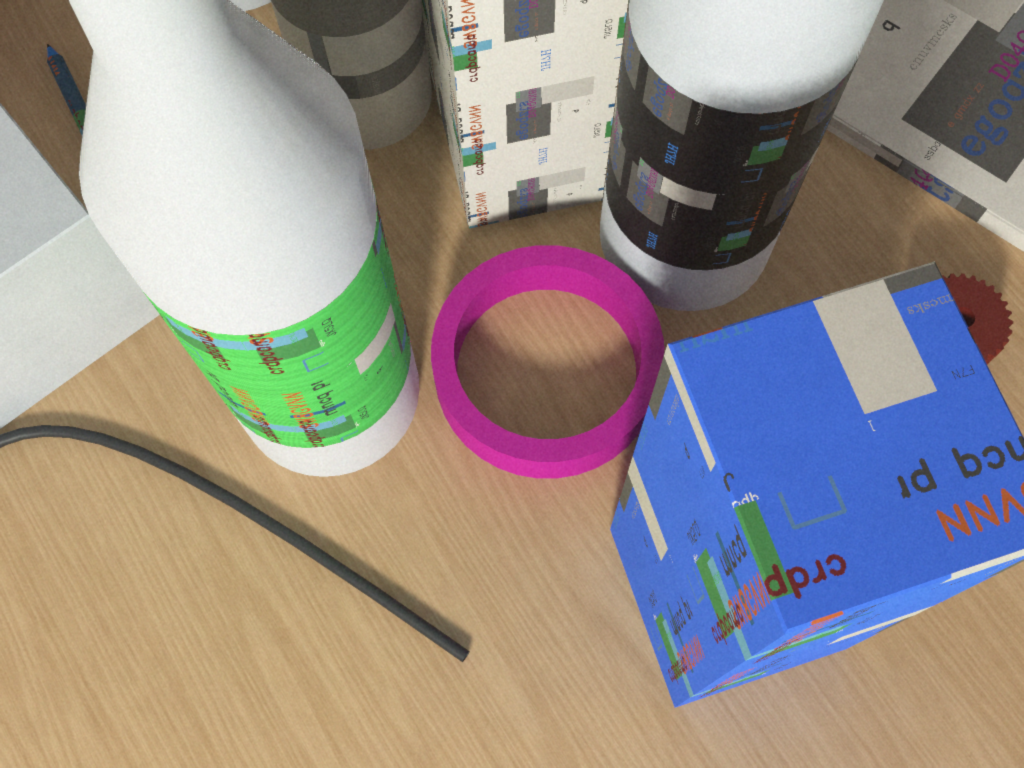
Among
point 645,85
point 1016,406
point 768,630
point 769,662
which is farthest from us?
point 1016,406

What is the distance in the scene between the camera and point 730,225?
0.42 meters

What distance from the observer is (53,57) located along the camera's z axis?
535 mm

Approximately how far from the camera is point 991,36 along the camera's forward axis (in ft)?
1.74

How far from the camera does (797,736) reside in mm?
434

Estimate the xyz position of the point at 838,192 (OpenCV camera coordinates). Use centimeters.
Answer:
(14.7, -8.6, 51.5)

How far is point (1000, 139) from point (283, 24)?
1.034 feet

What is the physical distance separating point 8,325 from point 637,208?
241 millimetres

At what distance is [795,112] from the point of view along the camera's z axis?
1.175 feet

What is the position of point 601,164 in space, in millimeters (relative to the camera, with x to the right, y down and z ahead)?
(38, -93, 484)

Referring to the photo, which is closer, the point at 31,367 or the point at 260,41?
the point at 260,41

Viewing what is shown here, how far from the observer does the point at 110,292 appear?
1.506 ft

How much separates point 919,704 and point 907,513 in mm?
209

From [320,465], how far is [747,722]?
193mm

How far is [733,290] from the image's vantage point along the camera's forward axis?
1.593 feet

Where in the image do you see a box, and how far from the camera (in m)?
[816, 482], 0.264 m

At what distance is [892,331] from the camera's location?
277 millimetres

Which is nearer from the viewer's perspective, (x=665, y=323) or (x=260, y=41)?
(x=260, y=41)
